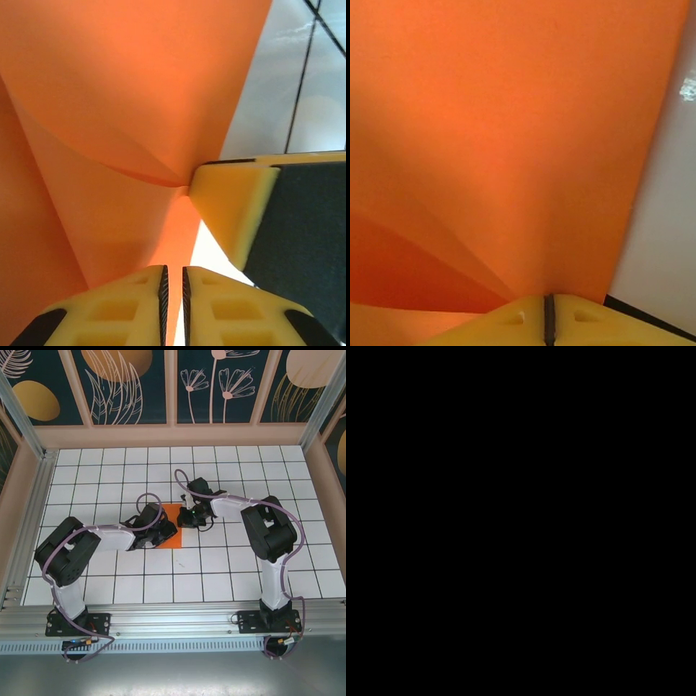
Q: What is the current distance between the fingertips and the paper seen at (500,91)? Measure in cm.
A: about 5.0 centimetres
